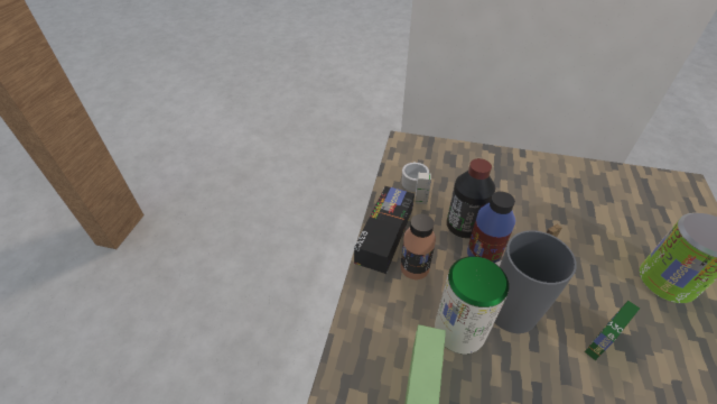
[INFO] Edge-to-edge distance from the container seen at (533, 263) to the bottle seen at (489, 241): 36 mm
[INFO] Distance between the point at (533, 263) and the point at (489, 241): 64 mm
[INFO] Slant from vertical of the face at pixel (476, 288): 90 degrees
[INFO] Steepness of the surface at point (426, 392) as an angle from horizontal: 0 degrees
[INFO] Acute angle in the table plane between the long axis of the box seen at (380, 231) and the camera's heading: 22 degrees
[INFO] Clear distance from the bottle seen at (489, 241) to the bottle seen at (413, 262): 63 mm
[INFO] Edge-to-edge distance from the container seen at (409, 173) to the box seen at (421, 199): 13 mm
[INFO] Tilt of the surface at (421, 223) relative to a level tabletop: 1 degree
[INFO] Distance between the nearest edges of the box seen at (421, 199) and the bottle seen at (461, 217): 41 mm
